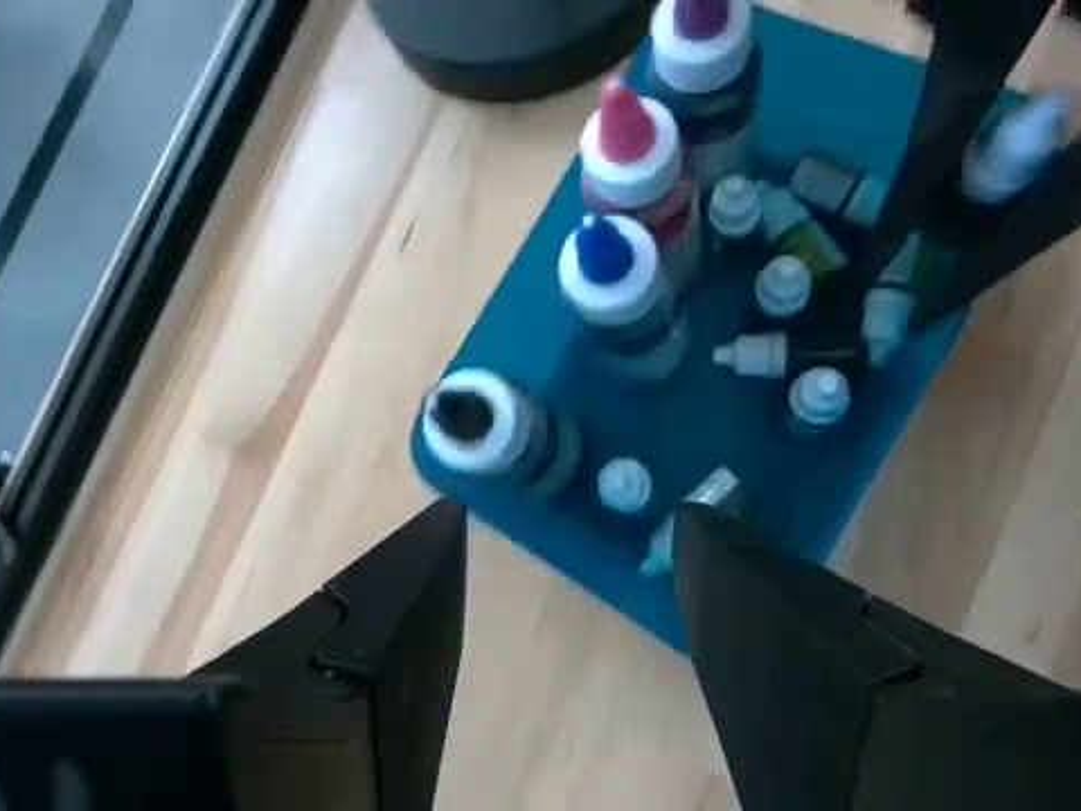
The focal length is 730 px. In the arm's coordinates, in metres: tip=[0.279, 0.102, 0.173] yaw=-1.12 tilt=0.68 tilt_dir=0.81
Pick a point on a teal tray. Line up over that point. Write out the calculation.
Teal tray: pixel (699, 424)
Going straight down, the gripper lands at: (673, 586)
Error right in the picture ≈ 0.014 m
Error up in the picture ≈ 0.059 m
Picture right, in the arm's axes = (cos(yaw), sin(yaw)) = (cos(-1.12), sin(-1.12)) = (0.436, -0.900)
Picture up, in the arm's axes = (-sin(yaw), cos(yaw)) = (0.900, 0.436)
Move = error right × picture right + error up × picture up = 0.014 × (0.436, -0.900) + 0.059 × (0.900, 0.436) = (0.059, 0.013) m
Goal = tip + move = (0.279, 0.102) + (0.059, 0.013) = (0.338, 0.115) m
Distance to move = √(0.059² + 0.013²) = 0.060 m
Lined up to begin with (within 0.02 m)? 0.060 ≥ 0.02, so no
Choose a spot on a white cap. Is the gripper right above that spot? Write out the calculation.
White cap: pixel (784, 280)
Going straight down, the gripper lands at: (673, 586)
Error right in the picture ≈ 0.046 m
Error up in the picture ≈ 0.095 m
Picture right, in the arm's axes = (cos(yaw), sin(yaw)) = (cos(-1.12), sin(-1.12)) = (0.436, -0.900)
Picture up, in the arm's axes = (-sin(yaw), cos(yaw)) = (0.900, 0.436)
Move = error right × picture right + error up × picture up = 0.046 × (0.436, -0.900) + 0.095 × (0.900, 0.436) = (0.106, 0.000) m
Goal = tip + move = (0.279, 0.102) + (0.106, 0.000) = (0.385, 0.102) m
Distance to move = √(0.106² + 0.000²) = 0.106 m
Lined up (within 0.02 m)? 0.106 ≥ 0.02, so no
